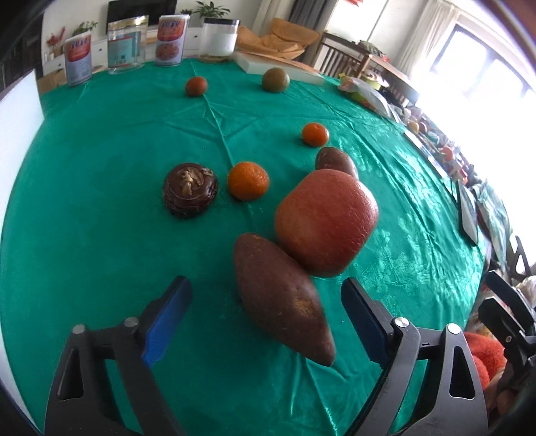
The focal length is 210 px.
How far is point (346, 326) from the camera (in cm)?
13.0
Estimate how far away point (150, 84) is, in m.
0.249
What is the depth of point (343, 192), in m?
0.106
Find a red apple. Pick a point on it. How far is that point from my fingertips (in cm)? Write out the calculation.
Where the fingertips would meet: at (265, 276), depth ≈ 13.1 cm
Red apple: at (326, 220), depth ≈ 10.4 cm
Forward = object depth − fingertip depth = 10.4 − 13.1 = -2.7 cm
Right of the fingertips ≈ 3.2 cm
Down from the fingertips ≈ -3.6 cm
Total distance = √(forward² + right² + down²) = √((-2.7)² + 3.2² + (-3.6)²) = 5.5 cm
